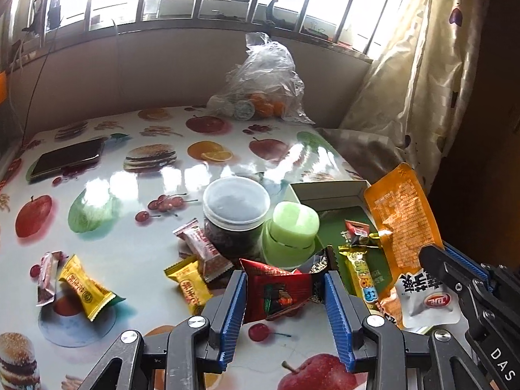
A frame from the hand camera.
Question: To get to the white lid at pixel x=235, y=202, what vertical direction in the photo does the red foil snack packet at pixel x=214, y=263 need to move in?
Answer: Up.

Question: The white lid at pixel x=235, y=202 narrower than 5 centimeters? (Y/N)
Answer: N.

